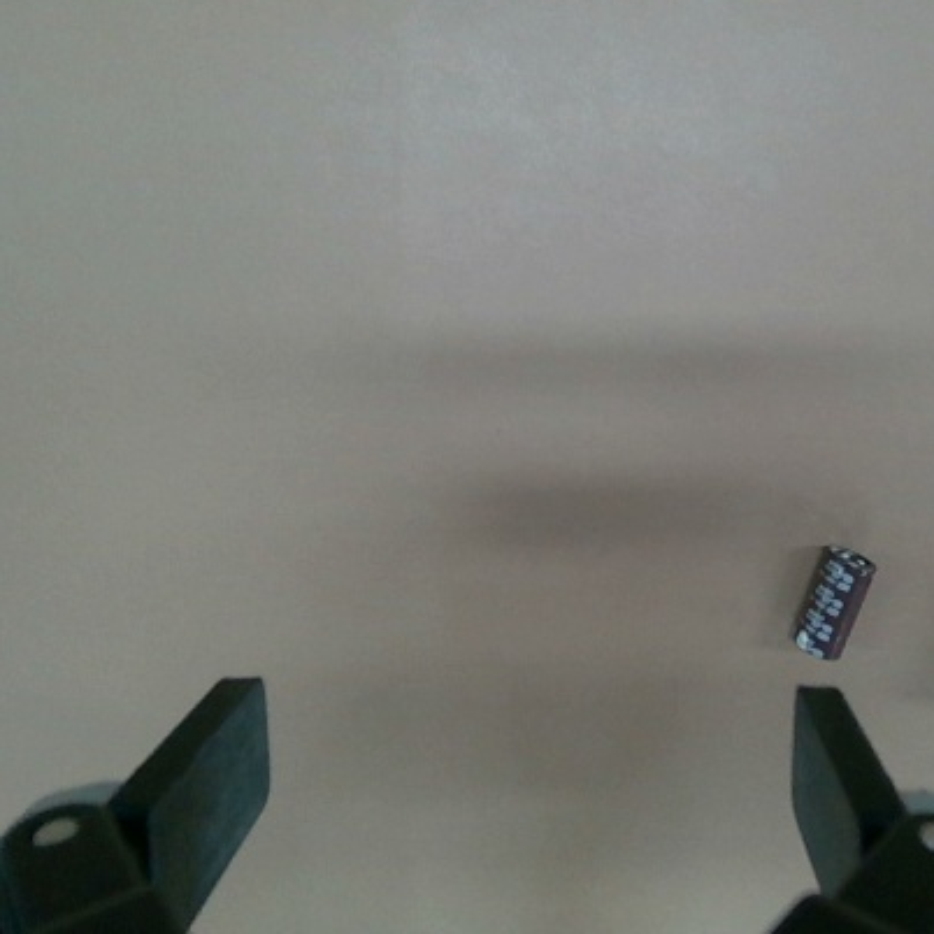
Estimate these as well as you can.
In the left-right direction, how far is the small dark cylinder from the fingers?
Right: 15.2 cm
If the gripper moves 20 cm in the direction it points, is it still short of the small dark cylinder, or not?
Yes
